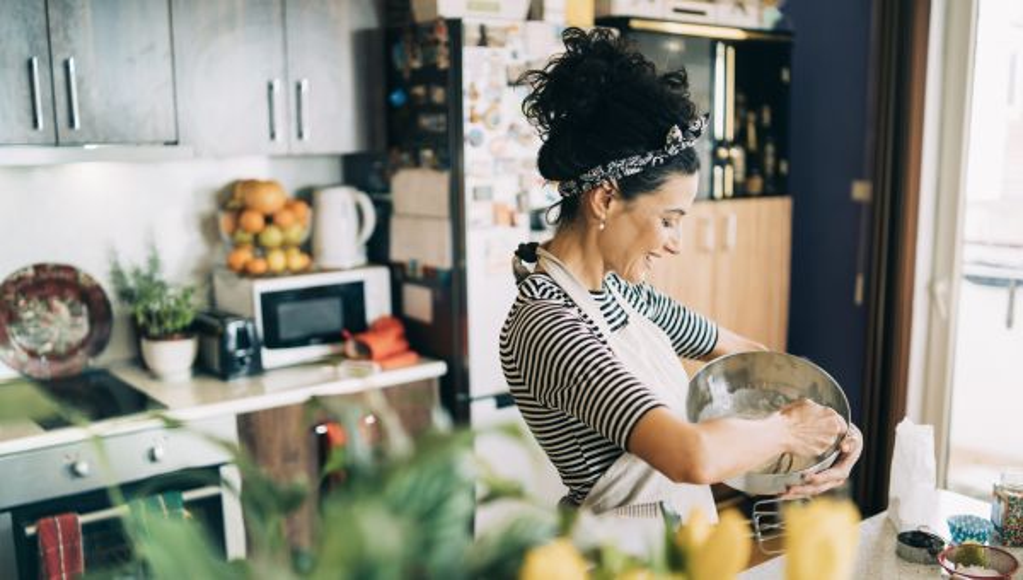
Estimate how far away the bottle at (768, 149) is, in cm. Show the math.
Edges: (767, 104), (771, 193)
Real span ≈ 34.7 cm
Apparent span = sqrt((771 - 767)^2 + (193 - 104)^2) = 89 px
Focal length ≈ 970 px
Distance from the camera = focal length * real span / apparent span = 970 * 34.7 / 89 = 378.2 cm
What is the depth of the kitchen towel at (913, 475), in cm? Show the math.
Edges: (910, 419), (904, 531)
Real span ≈ 20.2 cm
Apparent span = sqrt((910 - 904)^2 + (531 - 419)^2) = 112 px
Distance from the camera = focal length * real span / apparent span = 970 * 20.2 / 112 = 174.9 cm
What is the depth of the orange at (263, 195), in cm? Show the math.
Edges: (243, 197), (288, 197)
Real span ≈ 14.4 cm
Apparent span = 288 - 243 = 45 px
Distance from the camera = focal length * real span / apparent span = 970 * 14.4 / 45 = 310.4 cm
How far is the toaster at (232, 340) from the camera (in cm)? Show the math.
Edges: (227, 312), (227, 379)
Real span ≈ 20.2 cm
Apparent span = 379 - 312 = 67 px
Distance from the camera = focal length * real span / apparent span = 970 * 20.2 / 67 = 292.4 cm
